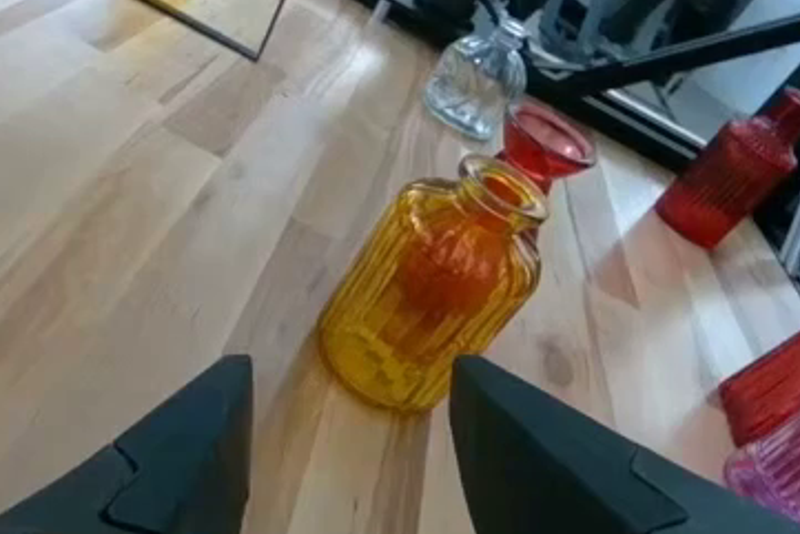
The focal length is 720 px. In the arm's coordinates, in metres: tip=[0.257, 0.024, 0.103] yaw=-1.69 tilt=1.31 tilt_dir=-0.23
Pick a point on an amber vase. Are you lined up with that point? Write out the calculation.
Amber vase: pixel (442, 278)
Where the gripper would land if lowered vertically: below the image
Offset right in the image: about 0.064 m
Offset up in the image: about 0.121 m
Image right, in the arm's axes = (cos(yaw), sin(yaw)) = (cos(-1.69), sin(-1.69)) = (-0.119, -0.993)
Image up, in the arm's axes = (-sin(yaw), cos(yaw)) = (0.993, -0.119)
Move = offset right * image right + offset up * image up = 0.064 * (-0.119, -0.993) + 0.121 * (0.993, -0.119) = (0.113, -0.078) m
New position = tip + move = (0.257, 0.024) + (0.113, -0.078) = (0.370, -0.054) m
Length of the move = sqrt(0.113^2 + (-0.078)^2) = 0.137 m
Lined up (within 0.02 m)? 0.137 >= 0.02, so no
